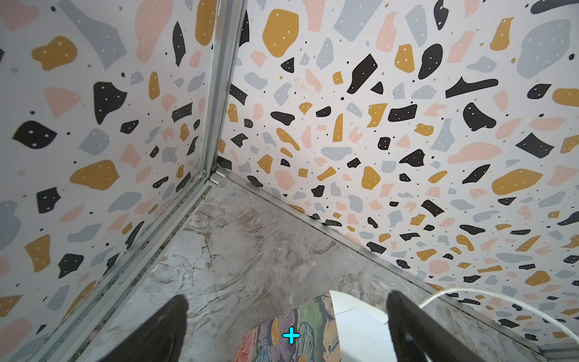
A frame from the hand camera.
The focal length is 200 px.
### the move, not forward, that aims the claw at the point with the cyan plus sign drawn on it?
Right: 0.3 inches, down: 4.9 inches

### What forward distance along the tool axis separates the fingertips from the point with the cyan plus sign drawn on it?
2.4 inches

